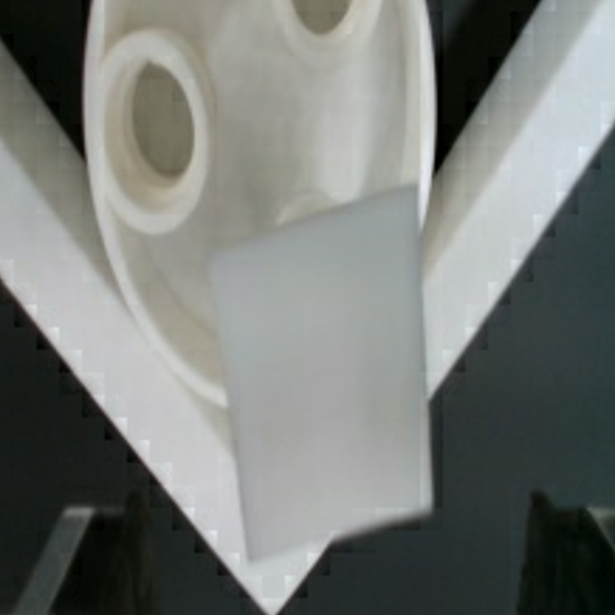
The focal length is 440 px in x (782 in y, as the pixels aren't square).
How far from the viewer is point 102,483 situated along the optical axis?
183 millimetres

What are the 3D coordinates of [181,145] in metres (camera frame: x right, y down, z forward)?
(-0.042, -0.031, 0.149)

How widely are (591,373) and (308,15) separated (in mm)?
146

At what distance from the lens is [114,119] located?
5.17 inches

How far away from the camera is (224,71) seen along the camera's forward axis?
145 mm

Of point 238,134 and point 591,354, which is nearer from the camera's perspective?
point 238,134

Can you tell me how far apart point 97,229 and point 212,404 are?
49 millimetres

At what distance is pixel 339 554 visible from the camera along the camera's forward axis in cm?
20.0

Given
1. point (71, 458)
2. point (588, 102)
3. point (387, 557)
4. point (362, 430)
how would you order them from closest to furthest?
point (362, 430)
point (588, 102)
point (71, 458)
point (387, 557)

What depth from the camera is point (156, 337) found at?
0.461 ft

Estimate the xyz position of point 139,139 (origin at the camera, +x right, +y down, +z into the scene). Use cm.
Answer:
(-5.5, -3.1, 14.6)

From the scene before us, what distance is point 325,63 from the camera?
136 millimetres

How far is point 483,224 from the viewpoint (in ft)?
0.45

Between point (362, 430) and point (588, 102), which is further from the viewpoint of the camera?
point (588, 102)

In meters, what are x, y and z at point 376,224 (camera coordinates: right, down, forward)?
(0.011, -0.008, 0.073)

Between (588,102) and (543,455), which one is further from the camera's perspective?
(543,455)

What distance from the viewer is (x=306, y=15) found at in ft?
0.47

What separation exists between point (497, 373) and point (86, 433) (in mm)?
168

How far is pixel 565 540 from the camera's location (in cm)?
7.3

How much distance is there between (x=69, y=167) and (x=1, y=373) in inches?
2.37

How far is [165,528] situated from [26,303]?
8.1 centimetres

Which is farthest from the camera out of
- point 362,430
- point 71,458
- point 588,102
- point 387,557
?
point 387,557

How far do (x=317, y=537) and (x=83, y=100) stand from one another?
0.397ft
